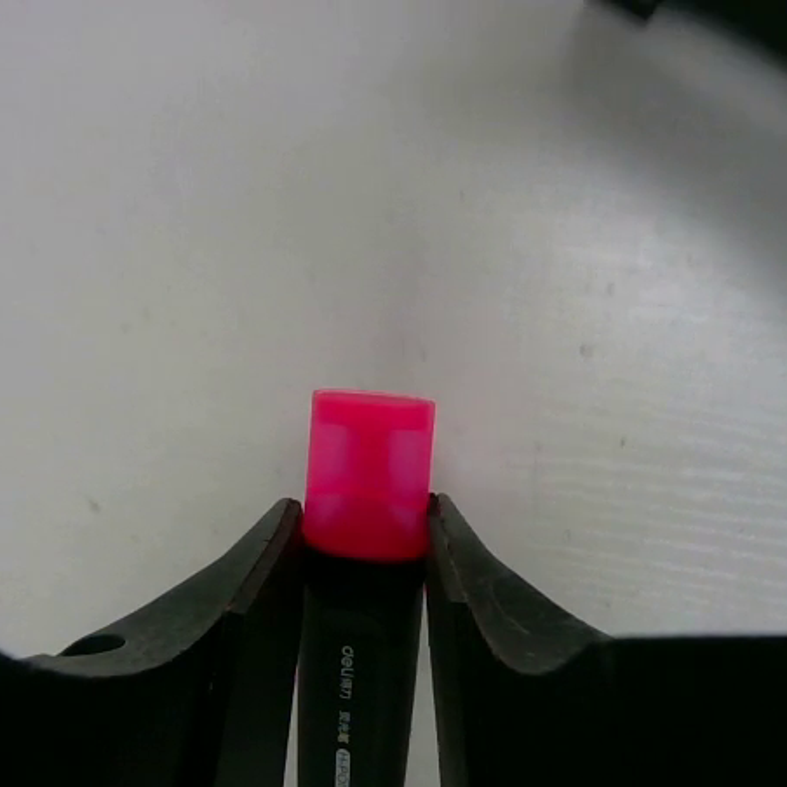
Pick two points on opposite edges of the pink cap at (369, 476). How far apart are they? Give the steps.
Actual size: about 2.4 cm
Edge pixels: (307, 472), (429, 480)
Size in the image = sqrt((429 - 307)^2 + (480 - 472)^2) = 122 px
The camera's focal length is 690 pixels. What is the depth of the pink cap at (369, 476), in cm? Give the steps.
Distance = focal length * actual size / size in the image = 690 * 2.4 / 122 = 13.6 cm
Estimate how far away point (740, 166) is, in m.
0.171
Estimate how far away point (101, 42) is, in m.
0.205
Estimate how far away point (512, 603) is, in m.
0.087
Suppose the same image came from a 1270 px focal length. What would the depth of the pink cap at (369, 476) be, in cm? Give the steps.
Distance = focal length * actual size / size in the image = 1270 * 2.4 / 122 = 25.0 cm
